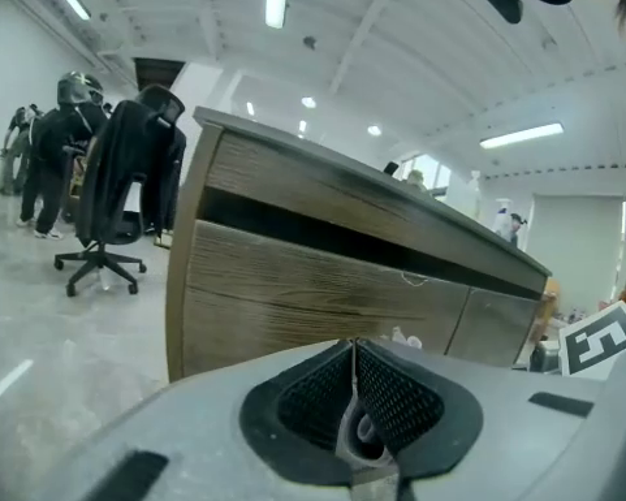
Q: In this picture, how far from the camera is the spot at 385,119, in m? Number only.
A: 2.718
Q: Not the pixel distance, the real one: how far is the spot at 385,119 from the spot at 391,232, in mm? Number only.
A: 3491
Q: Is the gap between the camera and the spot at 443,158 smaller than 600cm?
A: yes
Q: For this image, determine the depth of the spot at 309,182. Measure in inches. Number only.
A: 7.0
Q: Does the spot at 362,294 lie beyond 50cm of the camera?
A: no
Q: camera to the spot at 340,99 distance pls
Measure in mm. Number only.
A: 2567
